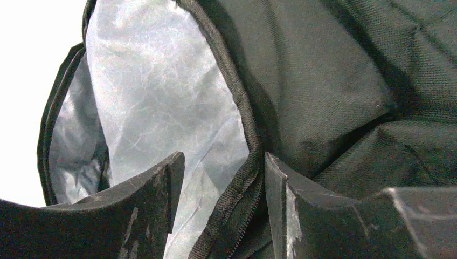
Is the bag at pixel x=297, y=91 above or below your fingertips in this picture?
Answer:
Above
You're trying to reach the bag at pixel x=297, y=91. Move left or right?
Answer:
Right
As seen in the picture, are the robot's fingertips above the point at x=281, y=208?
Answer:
Yes
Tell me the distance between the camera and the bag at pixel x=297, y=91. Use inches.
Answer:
5 inches
